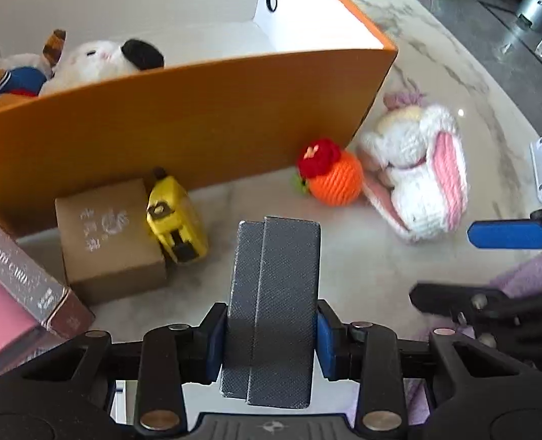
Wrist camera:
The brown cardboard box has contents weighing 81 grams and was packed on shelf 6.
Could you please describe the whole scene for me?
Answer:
A black gripper reaches in from the bottom of the view, with a grey block-like item between its fingers. Around it are a brown cardboard box, a small yellow and black item, a round orange item and a soft white toy with long pink-lined ears. An open orange-sided box with soft toys in it stands at the back.
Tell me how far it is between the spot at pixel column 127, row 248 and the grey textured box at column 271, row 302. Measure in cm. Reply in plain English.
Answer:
Around 10.6 cm, point to point.
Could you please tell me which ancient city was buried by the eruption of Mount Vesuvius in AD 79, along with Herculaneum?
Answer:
The Roman city of Pompeii was buried by that eruption.
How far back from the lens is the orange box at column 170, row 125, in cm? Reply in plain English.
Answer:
It's 20.7 cm away.
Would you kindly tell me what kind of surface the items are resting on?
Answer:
They are resting on a pale, smooth surface with a marble-like pattern towards the right.
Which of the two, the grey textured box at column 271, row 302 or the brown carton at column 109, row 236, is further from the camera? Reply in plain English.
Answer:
The brown carton is the farther one.
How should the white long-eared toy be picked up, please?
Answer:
Gently, by its body
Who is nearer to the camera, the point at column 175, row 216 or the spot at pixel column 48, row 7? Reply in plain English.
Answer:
The closer one is the point at column 175, row 216.
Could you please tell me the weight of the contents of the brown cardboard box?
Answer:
81 grams
